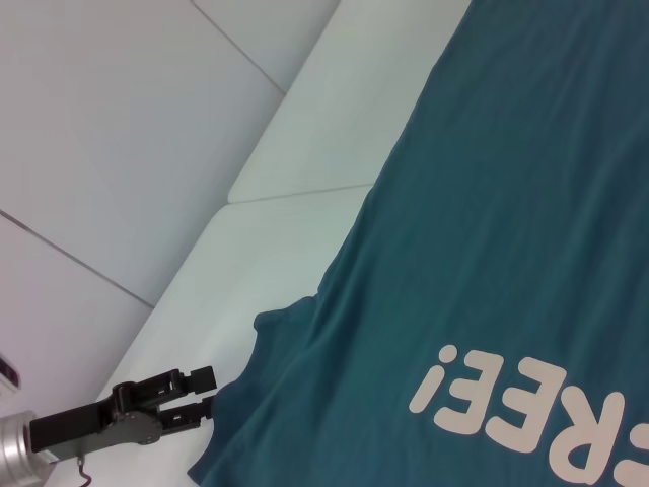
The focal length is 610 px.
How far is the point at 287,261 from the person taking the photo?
637 millimetres

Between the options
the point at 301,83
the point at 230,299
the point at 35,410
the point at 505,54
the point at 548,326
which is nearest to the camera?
the point at 548,326

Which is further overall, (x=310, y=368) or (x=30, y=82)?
(x=30, y=82)

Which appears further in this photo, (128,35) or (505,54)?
(128,35)

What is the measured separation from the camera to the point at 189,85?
85.0cm

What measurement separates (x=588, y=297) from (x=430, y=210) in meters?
0.18

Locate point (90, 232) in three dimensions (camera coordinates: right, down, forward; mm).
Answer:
(-306, -17, 788)

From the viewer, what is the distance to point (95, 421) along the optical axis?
49.1cm

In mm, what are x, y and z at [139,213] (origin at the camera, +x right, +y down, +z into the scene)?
(-255, -44, 823)

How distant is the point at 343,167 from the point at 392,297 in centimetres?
23.3

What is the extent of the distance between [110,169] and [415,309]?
50.8cm

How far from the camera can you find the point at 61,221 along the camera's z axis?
766 mm

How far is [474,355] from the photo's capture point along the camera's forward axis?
1.287 ft

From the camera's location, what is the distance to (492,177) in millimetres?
479

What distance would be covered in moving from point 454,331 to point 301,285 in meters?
0.21

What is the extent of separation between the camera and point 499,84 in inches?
21.36

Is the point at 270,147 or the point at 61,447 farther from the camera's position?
the point at 270,147

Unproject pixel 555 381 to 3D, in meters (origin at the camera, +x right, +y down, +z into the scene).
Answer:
(0.124, 0.075, 0.343)

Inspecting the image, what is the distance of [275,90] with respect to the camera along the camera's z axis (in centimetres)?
93.3

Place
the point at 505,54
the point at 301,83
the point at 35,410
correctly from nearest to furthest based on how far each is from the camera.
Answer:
the point at 505,54 < the point at 35,410 < the point at 301,83

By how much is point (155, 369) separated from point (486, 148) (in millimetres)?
444

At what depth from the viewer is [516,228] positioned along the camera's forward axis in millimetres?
429

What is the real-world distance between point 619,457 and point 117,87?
713 millimetres
